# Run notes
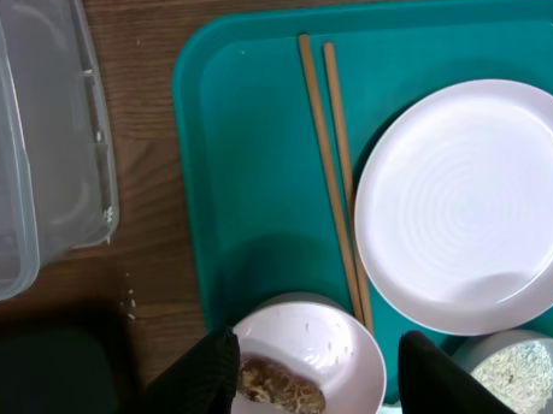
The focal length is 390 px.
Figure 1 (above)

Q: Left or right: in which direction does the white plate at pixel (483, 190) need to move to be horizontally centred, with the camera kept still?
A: Left
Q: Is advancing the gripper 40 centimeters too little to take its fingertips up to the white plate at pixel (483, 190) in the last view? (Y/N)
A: N
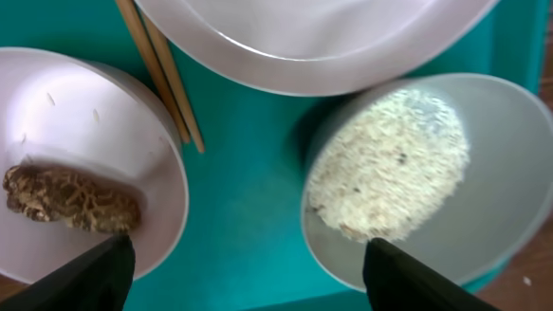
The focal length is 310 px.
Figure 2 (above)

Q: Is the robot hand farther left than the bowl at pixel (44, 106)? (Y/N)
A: N
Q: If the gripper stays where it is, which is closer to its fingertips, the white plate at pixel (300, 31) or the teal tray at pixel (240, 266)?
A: The white plate
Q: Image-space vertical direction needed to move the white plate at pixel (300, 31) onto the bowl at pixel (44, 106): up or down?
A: Down
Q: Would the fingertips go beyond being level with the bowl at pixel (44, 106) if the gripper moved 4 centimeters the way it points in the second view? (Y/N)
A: N
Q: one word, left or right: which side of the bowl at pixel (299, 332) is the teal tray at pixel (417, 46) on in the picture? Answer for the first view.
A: Right
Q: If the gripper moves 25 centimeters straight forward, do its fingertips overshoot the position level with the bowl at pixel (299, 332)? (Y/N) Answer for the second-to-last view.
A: Y
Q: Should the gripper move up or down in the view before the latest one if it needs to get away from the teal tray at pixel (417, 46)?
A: Down
